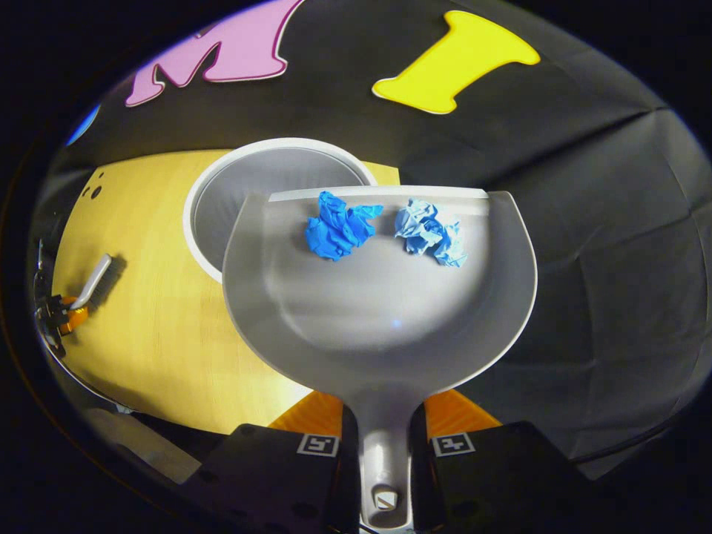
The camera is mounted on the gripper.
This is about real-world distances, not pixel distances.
Query: Can you measure the spot at (x=348, y=101) to the spot at (x=324, y=281)?
Result: 14.6 inches
Query: Can you measure the spot at (x=295, y=376) to the spot at (x=327, y=319)?
Result: 2.1 inches
Query: Can you measure the spot at (x=480, y=222) to the spot at (x=268, y=391)?
Result: 13.6 inches
Query: If I'm looking through this camera, how far away is the spot at (x=295, y=376)?
Result: 4.4 inches
Query: Report the depth value at the spot at (x=480, y=222).
Result: 6.2 inches
Query: So how far away from us is the spot at (x=327, y=319) in this picture?
Result: 6.1 inches
